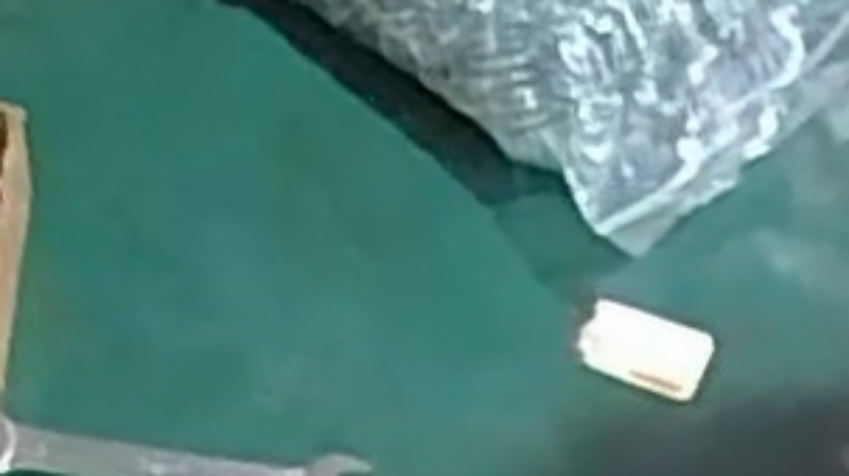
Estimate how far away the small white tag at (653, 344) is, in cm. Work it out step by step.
Edges: (578, 328), (707, 372)
True size ~ 4.6 cm
Size in the image = sqrt((707 - 578)**2 + (372 - 328)**2) = 136 px
Focal length ~ 1980 px
Distance = focal length * true size / size in the image = 1980 * 4.6 / 136 = 67.0 cm
